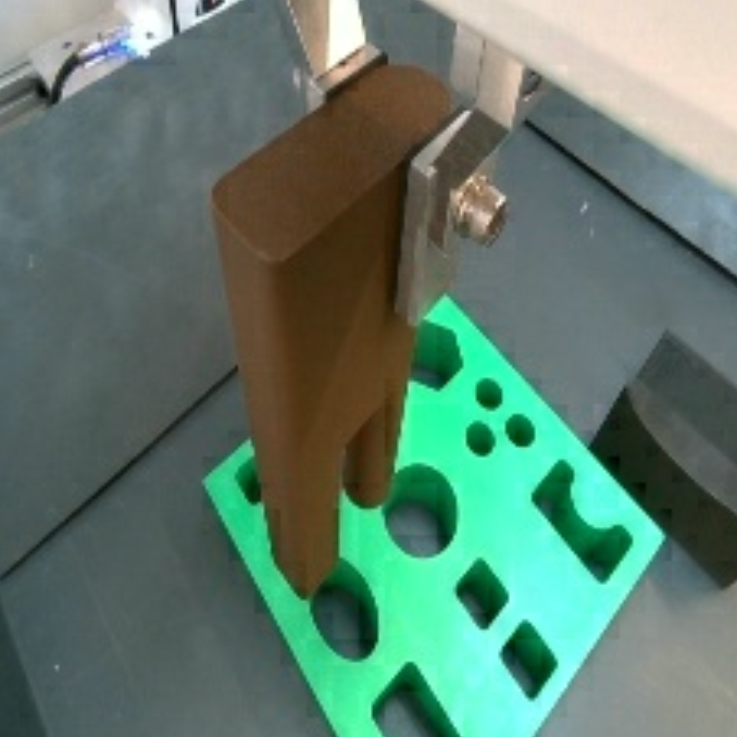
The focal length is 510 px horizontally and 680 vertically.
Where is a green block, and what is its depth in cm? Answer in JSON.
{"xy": [542, 549], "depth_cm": 34.4}
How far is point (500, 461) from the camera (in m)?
0.374
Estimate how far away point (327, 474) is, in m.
0.171
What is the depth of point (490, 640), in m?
0.319
